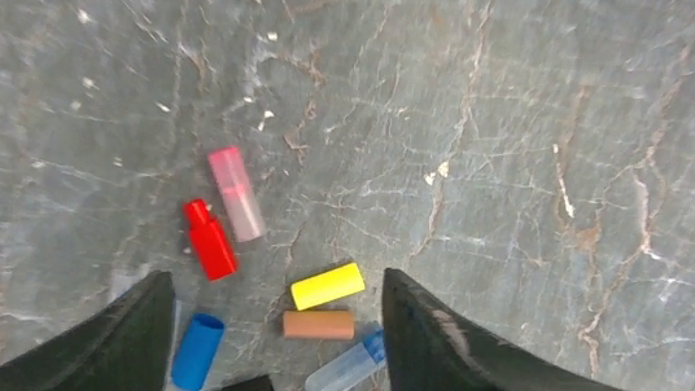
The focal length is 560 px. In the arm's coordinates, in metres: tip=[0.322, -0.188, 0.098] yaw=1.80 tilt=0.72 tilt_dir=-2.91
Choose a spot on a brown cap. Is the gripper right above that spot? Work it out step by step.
Brown cap: pixel (307, 325)
Spot straight below the gripper: (279, 219)
Error right in the picture ≈ 0.012 m
Error up in the picture ≈ -0.046 m
Picture right, in the arm's axes = (cos(yaw), sin(yaw)) = (cos(1.80), sin(1.80)) = (-0.227, 0.974)
Picture up, in the arm's axes = (-sin(yaw), cos(yaw)) = (-0.974, -0.227)
Move = error right × picture right + error up × picture up = 0.012 × (-0.227, 0.974) + (-0.046) × (-0.974, -0.227) = (0.042, 0.022) m
Target = tip + move = (0.322, -0.188) + (0.042, 0.022) = (0.364, -0.166) m
Length of the move = √(0.042² + 0.022²) = 0.047 m
Lined up (within 0.02 m)? 0.047 ≥ 0.02, so no
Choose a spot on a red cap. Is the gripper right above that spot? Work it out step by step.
Red cap: pixel (208, 234)
Spot straight below the gripper: (279, 219)
Error right in the picture ≈ -0.029 m
Error up in the picture ≈ -0.005 m
Picture right, in the arm's axes = (cos(yaw), sin(yaw)) = (cos(1.80), sin(1.80)) = (-0.227, 0.974)
Picture up, in the arm's axes = (-sin(yaw), cos(yaw)) = (-0.974, -0.227)
Move = error right × picture right + error up × picture up = -0.029 × (-0.227, 0.974) + (-0.005) × (-0.974, -0.227) = (0.011, -0.027) m
Target = tip + move = (0.322, -0.188) + (0.011, -0.027) = (0.333, -0.215) m
Length of the move = √(0.011² + (-0.027)²) = 0.029 m
Lined up (within 0.02 m)? 0.029 ≥ 0.02, so no
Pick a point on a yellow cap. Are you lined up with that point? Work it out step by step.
Yellow cap: pixel (333, 284)
Spot straight below the gripper: (279, 219)
Error right in the picture ≈ 0.023 m
Error up in the picture ≈ -0.028 m
Picture right, in the arm's axes = (cos(yaw), sin(yaw)) = (cos(1.80), sin(1.80)) = (-0.227, 0.974)
Picture up, in the arm's axes = (-sin(yaw), cos(yaw)) = (-0.974, -0.227)
Move = error right × picture right + error up × picture up = 0.023 × (-0.227, 0.974) + (-0.028) × (-0.974, -0.227) = (0.022, 0.029) m
Target = tip + move = (0.322, -0.188) + (0.022, 0.029) = (0.344, -0.159) m
Length of the move = √(0.022² + 0.029²) = 0.036 m
Lined up (within 0.02 m)? 0.036 ≥ 0.02, so no
